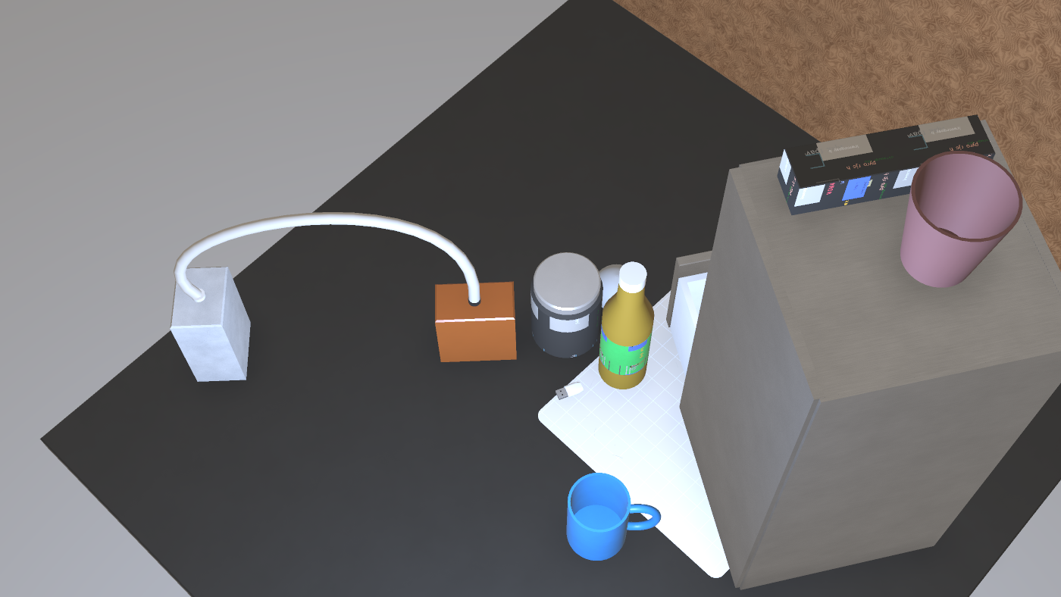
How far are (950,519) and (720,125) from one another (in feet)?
2.124

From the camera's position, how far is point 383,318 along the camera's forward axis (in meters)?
1.687

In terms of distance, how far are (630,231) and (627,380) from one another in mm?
233

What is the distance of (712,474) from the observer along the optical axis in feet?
4.960

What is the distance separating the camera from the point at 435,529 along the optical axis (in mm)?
1547

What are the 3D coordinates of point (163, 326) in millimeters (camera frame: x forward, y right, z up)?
(2658, -739, -57)

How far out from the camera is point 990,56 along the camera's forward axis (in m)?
1.564

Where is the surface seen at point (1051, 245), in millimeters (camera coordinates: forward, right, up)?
(1709, 674, 68)

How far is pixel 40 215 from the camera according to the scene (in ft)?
9.164

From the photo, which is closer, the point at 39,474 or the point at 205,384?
the point at 205,384

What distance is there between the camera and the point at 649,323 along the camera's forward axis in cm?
151.6

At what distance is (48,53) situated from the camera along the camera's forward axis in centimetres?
301.1

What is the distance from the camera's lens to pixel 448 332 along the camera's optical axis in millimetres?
1586

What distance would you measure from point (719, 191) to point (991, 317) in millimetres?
704

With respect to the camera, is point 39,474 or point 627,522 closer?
point 627,522

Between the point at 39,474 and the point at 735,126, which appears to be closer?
the point at 735,126

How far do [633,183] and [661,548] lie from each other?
1.680 feet
